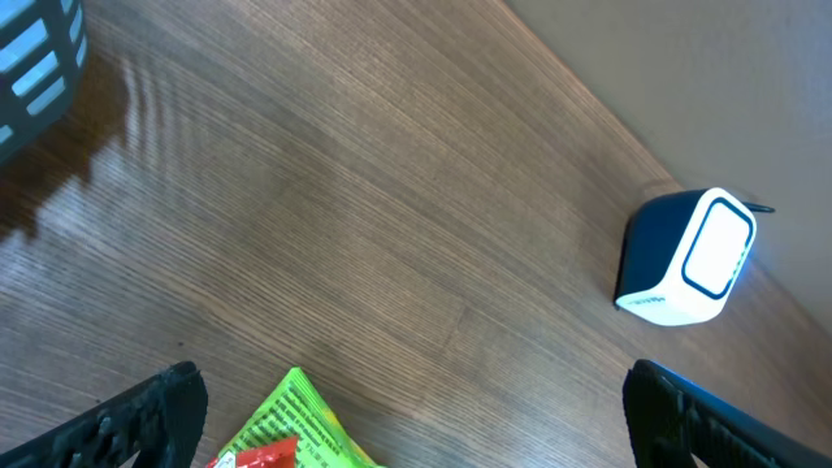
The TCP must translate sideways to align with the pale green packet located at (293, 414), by 6.8cm left.
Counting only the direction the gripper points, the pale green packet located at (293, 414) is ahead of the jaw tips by 9.4cm.
